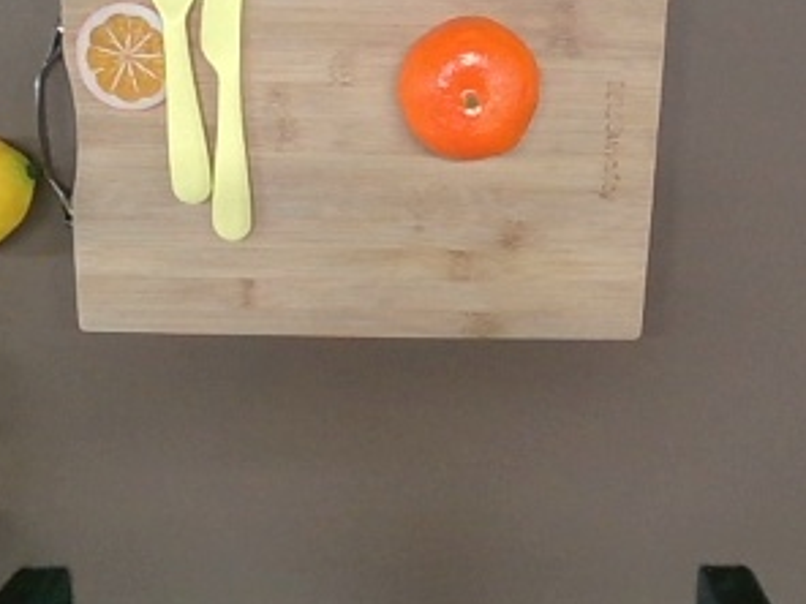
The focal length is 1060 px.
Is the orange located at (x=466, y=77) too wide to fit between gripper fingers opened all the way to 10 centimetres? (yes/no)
no
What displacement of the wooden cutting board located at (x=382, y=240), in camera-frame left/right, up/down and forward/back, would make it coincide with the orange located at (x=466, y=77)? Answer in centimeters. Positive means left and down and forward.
[-4.8, -8.6, -7.1]
